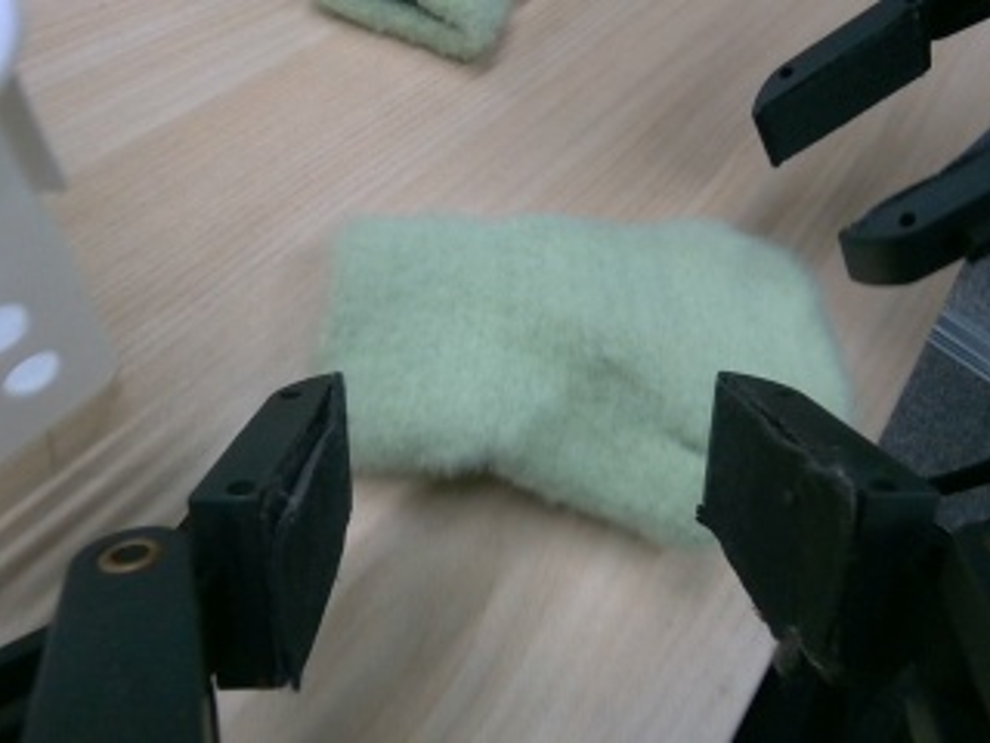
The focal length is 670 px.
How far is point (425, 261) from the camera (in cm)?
13.8
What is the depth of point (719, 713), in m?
0.131
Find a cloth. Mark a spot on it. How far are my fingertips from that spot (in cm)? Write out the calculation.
Where the fingertips would meet: pixel (536, 416), depth ≈ 11.4 cm
Cloth: pixel (536, 332), depth ≈ 12.6 cm
Ahead = object depth − fingertip depth = 12.6 − 11.4 = 1.2 cm
Right of the fingertips ≈ 0.1 cm
Down from the fingertips ≈ -1.5 cm
Total distance = √(ahead² + right² + down²) = √(1.2² + 0.1² + (-1.5)²) = 1.9 cm
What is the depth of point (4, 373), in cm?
10.7
